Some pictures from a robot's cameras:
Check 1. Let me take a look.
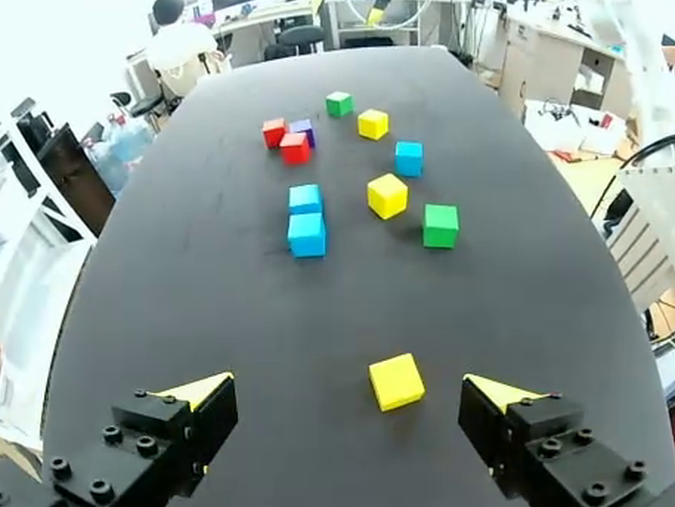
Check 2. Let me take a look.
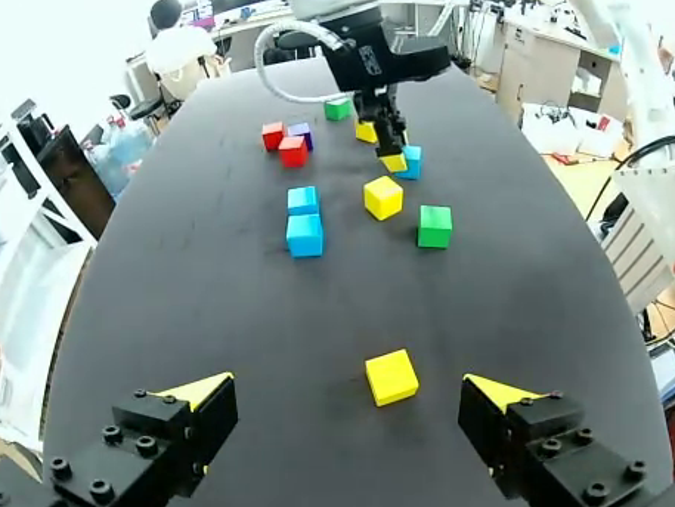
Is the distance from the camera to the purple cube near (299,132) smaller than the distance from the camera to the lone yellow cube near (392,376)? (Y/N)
N
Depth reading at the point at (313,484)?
The point at (313,484) has a depth from the camera of 18.0 centimeters.
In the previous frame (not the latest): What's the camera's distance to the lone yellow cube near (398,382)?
Relative to the camera, the lone yellow cube near (398,382) sits at a depth of 19.4 centimeters.
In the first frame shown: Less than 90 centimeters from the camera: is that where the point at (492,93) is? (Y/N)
Y
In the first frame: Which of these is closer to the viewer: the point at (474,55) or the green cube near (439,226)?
The point at (474,55) and the green cube near (439,226) differ in depth, and the closer of them is the green cube near (439,226).
